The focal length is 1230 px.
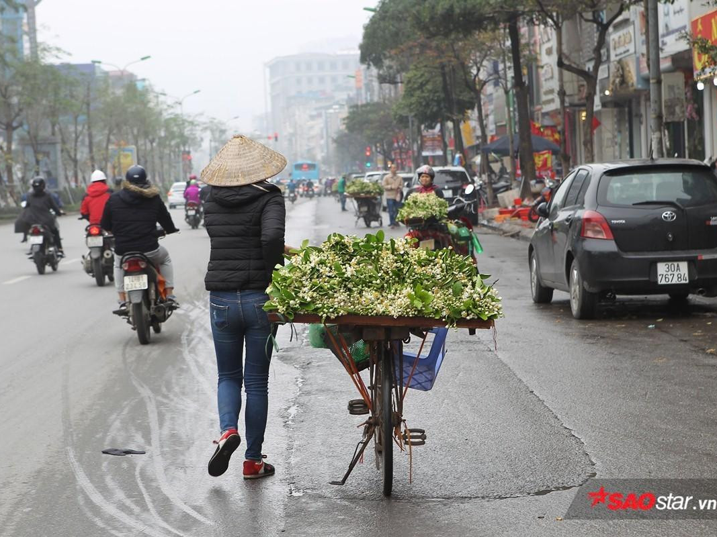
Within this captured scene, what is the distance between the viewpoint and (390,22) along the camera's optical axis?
188 feet

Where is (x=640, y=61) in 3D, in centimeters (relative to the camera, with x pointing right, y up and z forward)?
(875, 643, 3811)

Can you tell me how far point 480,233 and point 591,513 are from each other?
25.6 metres

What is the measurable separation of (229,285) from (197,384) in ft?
10.8

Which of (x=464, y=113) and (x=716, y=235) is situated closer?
(x=716, y=235)

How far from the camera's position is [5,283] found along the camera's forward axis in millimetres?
20014

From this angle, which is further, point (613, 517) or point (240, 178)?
point (240, 178)

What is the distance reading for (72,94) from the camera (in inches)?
2944

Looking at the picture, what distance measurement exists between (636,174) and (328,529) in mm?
7472

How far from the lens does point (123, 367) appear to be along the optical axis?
1048 cm

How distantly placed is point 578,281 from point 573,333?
80cm

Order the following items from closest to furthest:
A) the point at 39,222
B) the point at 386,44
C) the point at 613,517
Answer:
the point at 613,517 < the point at 39,222 < the point at 386,44

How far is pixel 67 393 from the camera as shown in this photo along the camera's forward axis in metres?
9.26

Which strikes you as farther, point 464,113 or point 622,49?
point 464,113

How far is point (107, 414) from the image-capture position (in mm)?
8337

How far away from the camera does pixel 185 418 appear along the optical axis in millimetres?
8076

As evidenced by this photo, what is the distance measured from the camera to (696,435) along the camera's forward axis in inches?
273

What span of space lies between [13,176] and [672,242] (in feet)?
214

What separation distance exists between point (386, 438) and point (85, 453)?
222 centimetres

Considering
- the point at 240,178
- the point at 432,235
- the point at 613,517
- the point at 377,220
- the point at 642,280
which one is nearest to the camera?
the point at 613,517

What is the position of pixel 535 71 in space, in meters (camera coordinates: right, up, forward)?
(9.28, 10.32, 64.33)

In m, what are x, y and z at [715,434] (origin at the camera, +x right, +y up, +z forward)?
(2.02, -0.94, 6.94)

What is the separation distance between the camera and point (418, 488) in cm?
599
